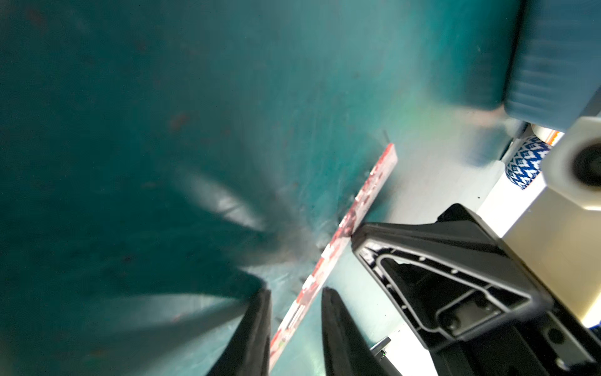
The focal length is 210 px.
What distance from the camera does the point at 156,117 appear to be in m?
0.04

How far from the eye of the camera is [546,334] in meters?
0.10

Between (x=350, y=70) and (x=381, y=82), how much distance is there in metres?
0.02

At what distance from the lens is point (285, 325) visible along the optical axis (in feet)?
0.38

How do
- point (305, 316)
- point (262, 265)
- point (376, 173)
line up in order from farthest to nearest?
point (305, 316), point (376, 173), point (262, 265)

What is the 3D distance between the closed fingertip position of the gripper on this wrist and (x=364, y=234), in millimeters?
46

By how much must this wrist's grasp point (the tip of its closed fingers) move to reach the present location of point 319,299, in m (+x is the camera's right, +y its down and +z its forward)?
(0.013, 0.017, 0.034)

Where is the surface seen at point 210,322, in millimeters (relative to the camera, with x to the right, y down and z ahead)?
(-32, 48, 77)

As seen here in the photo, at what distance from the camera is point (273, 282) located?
8.9 centimetres

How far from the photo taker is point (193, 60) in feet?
0.13

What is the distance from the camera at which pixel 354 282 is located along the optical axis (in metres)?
0.16

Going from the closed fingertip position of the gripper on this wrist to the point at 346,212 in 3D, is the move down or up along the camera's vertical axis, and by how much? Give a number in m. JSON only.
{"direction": "up", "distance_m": 0.037}

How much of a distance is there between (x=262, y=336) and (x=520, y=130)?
1.650ft

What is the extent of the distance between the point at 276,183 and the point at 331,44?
0.125 ft

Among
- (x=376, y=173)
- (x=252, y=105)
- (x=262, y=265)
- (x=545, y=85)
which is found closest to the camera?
(x=252, y=105)

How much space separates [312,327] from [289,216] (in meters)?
0.11

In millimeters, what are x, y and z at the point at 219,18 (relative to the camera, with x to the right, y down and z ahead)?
(-14, -28, 38)

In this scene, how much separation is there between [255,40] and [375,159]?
71mm

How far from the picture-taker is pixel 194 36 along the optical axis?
38 mm

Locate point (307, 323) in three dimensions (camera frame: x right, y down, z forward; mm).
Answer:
(6, 83, 134)

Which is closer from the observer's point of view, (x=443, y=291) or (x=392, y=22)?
(x=392, y=22)

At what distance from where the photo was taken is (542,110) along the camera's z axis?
7.20 inches

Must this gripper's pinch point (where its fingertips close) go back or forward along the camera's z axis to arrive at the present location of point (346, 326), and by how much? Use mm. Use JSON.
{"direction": "back", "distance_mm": 25}

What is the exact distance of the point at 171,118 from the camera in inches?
1.63

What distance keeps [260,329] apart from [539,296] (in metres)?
0.12

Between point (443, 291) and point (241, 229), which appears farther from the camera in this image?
point (443, 291)

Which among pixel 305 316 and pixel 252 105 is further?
pixel 305 316
